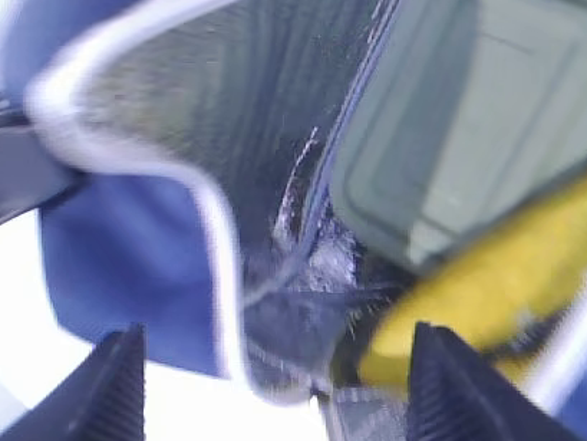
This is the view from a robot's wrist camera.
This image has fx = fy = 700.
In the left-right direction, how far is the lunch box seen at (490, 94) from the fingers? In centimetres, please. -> Right: 10 centimetres.
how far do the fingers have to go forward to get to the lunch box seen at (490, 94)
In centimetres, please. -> Roughly 19 centimetres.
